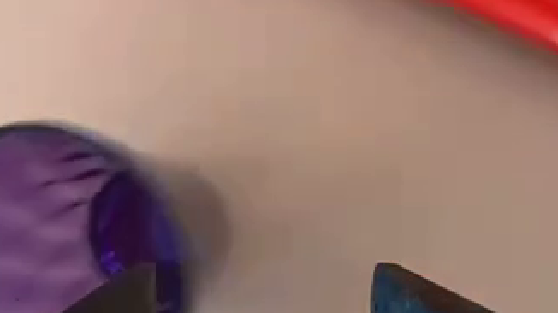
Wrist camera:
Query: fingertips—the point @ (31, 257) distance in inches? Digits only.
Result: 3.7
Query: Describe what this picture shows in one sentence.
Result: A blurry close-up of a pale beige surface shows a rounded purple object with a dark rim at the left, part of a bright red object at the top right, and two dark gripper tips at the bottom edge.
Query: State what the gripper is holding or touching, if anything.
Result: The gripper doesn't appear to be holding anything, though its left tip overlaps the purple object in view, so it's unclear whether they touch.
